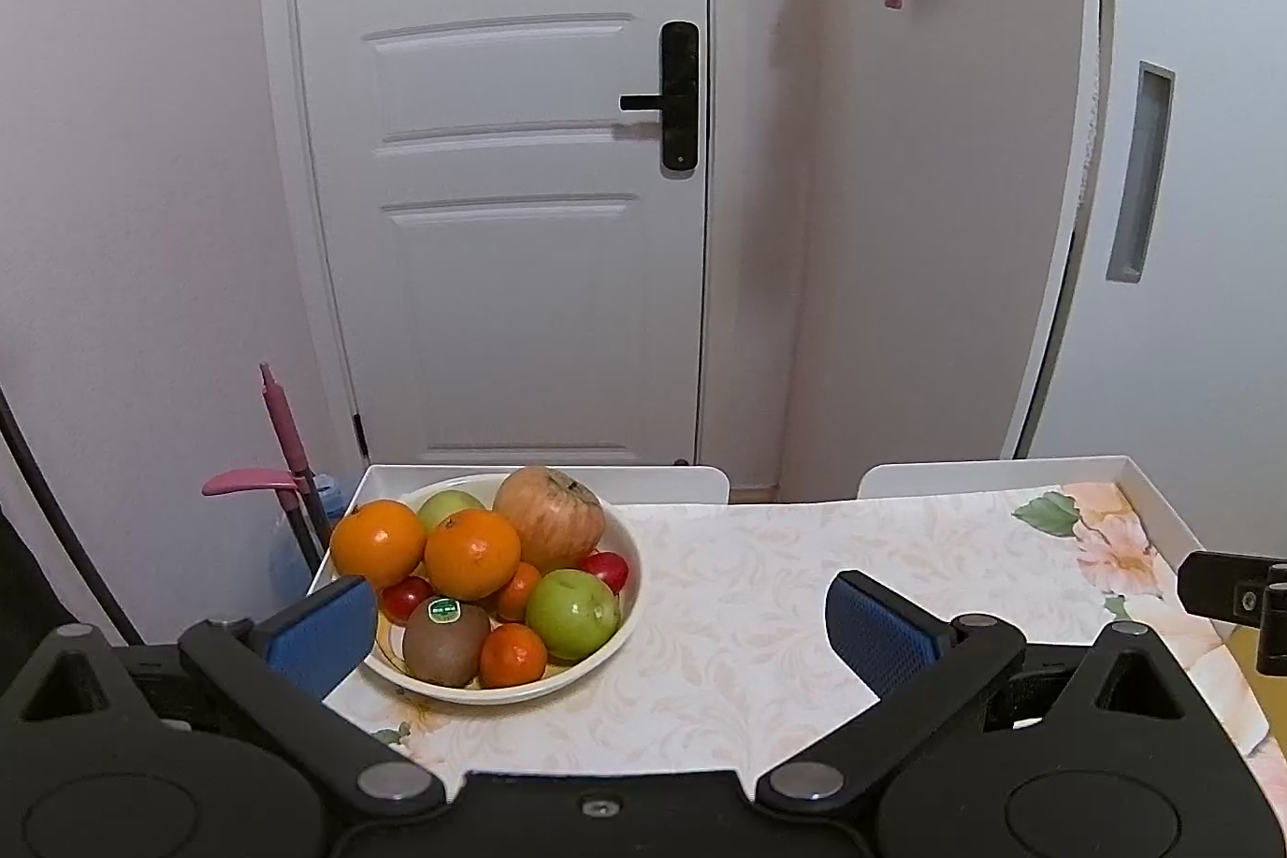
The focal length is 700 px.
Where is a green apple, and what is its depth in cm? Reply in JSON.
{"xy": [571, 611], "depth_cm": 37.6}
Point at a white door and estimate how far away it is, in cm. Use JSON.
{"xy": [509, 147], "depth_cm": 121.5}
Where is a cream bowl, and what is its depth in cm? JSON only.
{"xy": [611, 639], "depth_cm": 37.9}
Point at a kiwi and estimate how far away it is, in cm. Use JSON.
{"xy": [443, 642], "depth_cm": 36.6}
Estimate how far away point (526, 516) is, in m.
0.42
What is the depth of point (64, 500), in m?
0.65
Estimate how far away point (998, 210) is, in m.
0.57
